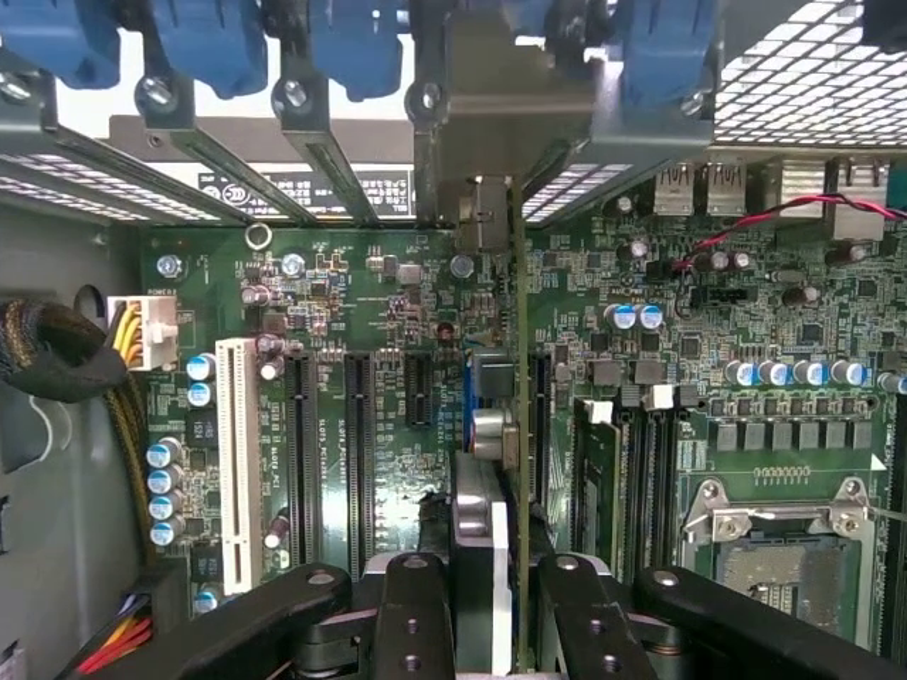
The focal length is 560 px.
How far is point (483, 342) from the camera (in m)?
0.197
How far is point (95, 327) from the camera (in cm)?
16.5
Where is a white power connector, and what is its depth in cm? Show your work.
Pixel: (159, 326)
Edge pixels: (142, 296), (142, 370)
Size in the image = 370 - 296 = 74 px
Actual size ≈ 2.3 cm
Distance from the camera = focal length * actual size / size in the image = 560 * 2.3 / 74 = 17.4 cm
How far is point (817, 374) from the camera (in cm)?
19.6
